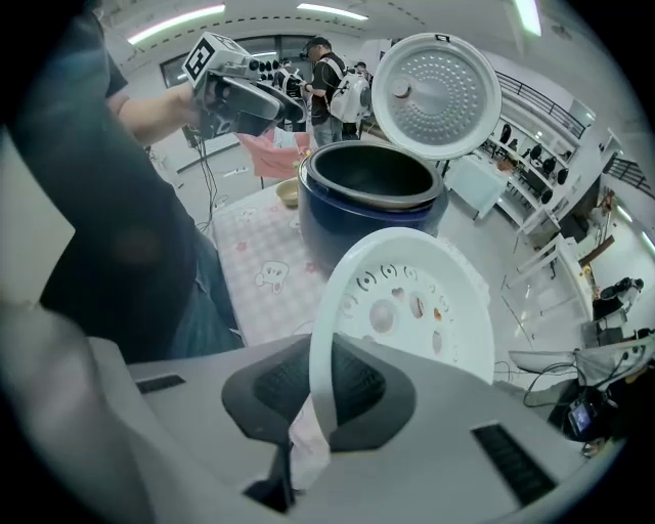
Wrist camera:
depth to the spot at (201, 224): 162.4 cm.
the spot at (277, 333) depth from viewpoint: 30.5 cm.
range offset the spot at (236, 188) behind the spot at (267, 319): 163.5 cm.
